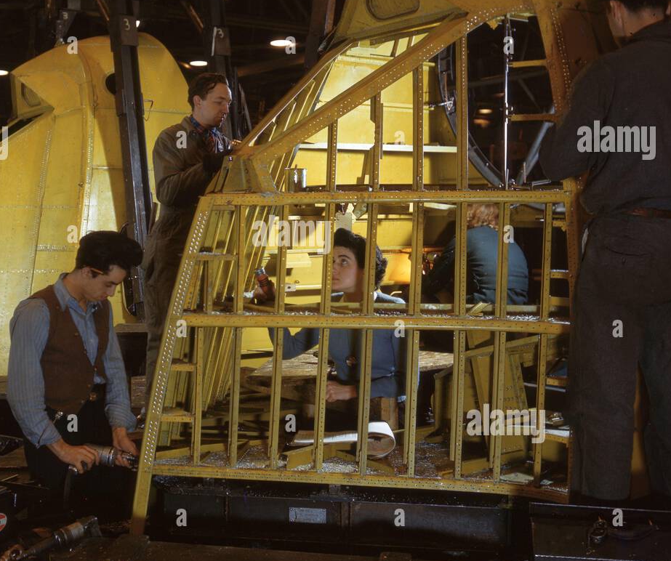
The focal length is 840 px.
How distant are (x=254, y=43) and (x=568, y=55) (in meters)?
12.4

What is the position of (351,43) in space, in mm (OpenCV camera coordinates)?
(91, -1352, 4805)

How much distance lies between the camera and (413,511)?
4.26 m

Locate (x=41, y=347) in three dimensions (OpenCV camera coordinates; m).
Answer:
(-1.60, 0.37, 4.52)

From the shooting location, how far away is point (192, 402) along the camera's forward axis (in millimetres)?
4690

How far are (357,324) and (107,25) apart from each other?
473 centimetres

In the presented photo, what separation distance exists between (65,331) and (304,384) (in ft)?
5.48

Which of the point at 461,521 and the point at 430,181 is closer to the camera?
the point at 461,521

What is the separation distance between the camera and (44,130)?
7774 mm

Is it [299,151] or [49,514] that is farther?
[299,151]

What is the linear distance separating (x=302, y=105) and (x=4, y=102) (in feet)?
50.5

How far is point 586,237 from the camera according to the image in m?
3.83

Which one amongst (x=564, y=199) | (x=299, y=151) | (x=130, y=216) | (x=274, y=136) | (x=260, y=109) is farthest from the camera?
(x=260, y=109)

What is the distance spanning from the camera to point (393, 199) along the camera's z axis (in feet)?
13.4

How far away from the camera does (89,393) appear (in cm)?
487

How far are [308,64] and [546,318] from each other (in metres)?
3.21

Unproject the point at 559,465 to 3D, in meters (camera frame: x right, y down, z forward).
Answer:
(1.18, 0.98, 4.53)

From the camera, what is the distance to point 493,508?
13.7 ft

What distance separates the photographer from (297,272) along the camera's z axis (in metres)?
8.86

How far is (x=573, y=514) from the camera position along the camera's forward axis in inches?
145

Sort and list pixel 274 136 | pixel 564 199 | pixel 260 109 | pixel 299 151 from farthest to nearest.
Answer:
pixel 260 109, pixel 299 151, pixel 274 136, pixel 564 199

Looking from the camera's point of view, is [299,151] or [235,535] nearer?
[235,535]

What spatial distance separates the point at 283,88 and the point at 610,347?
15922 millimetres
